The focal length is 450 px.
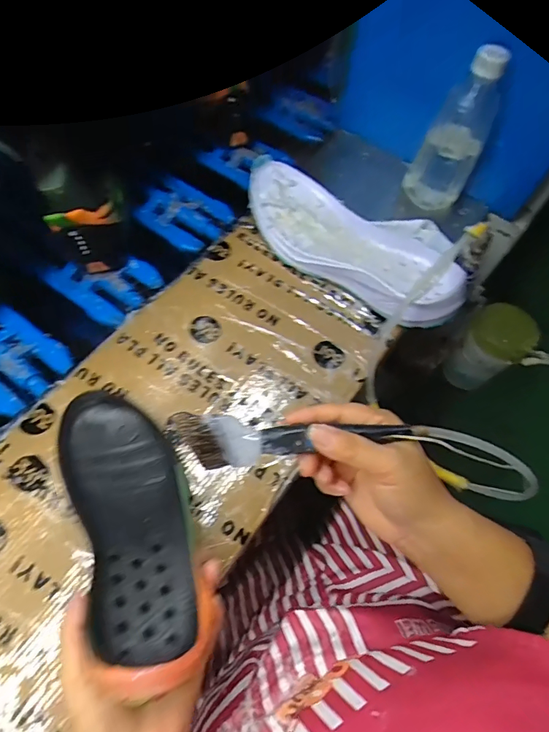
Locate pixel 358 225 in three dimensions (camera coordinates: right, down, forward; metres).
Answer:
(0.097, -0.162, 0.514)

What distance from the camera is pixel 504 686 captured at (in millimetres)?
221

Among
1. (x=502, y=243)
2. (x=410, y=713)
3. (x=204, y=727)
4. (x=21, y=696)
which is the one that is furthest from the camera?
(x=502, y=243)

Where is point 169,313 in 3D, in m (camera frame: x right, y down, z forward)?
(-0.112, -0.057, 0.478)

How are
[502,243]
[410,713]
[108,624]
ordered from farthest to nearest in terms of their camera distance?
[502,243] → [108,624] → [410,713]

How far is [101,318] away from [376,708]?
44.7 centimetres

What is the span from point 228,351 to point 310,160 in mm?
376

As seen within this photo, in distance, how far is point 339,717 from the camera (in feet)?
0.78

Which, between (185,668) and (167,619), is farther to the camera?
(167,619)

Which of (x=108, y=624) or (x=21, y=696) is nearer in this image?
(x=108, y=624)

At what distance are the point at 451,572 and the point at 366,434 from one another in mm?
110

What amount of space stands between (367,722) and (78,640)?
0.18 meters

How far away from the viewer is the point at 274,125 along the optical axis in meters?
0.68

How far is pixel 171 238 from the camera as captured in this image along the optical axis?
592mm

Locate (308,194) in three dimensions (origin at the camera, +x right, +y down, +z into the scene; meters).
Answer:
(0.041, -0.206, 0.535)

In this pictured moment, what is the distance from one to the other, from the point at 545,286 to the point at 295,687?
0.98 metres

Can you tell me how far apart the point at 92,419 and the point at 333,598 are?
0.30 metres

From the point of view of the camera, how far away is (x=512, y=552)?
11.61 inches

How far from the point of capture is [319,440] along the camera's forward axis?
275 millimetres

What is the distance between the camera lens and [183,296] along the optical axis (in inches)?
19.22

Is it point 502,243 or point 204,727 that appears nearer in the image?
point 204,727

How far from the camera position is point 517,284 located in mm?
1140

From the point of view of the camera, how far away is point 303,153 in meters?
0.68
